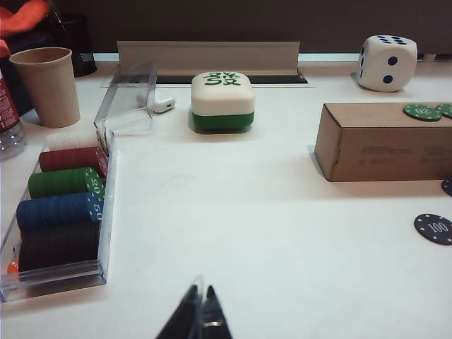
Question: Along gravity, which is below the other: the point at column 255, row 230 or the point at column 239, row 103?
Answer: The point at column 255, row 230 is lower.

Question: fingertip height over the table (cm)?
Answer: The drop is 13.1 centimetres.

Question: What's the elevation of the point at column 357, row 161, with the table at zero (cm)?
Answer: Its height is 2.6 centimetres.

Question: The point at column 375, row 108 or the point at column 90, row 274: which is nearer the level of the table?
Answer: It's the point at column 90, row 274.

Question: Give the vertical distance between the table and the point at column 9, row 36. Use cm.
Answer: Its height is 10.3 centimetres.

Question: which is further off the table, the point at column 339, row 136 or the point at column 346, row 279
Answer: It's the point at column 339, row 136.

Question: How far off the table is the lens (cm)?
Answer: The camera is at 21.7 centimetres.

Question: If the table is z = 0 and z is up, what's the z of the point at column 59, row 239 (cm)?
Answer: It's 3.9 centimetres up.

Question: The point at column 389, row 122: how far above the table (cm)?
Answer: It's 6.7 centimetres up.

